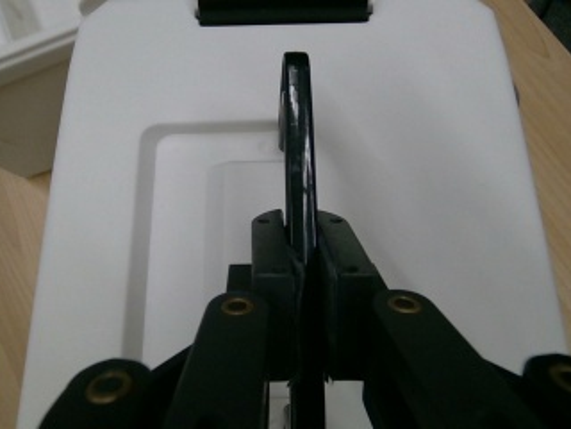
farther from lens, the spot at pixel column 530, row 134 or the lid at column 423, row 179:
spot at pixel column 530, row 134
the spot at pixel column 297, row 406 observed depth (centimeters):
8.2
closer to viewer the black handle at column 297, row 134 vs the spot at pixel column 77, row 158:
black handle at column 297, row 134
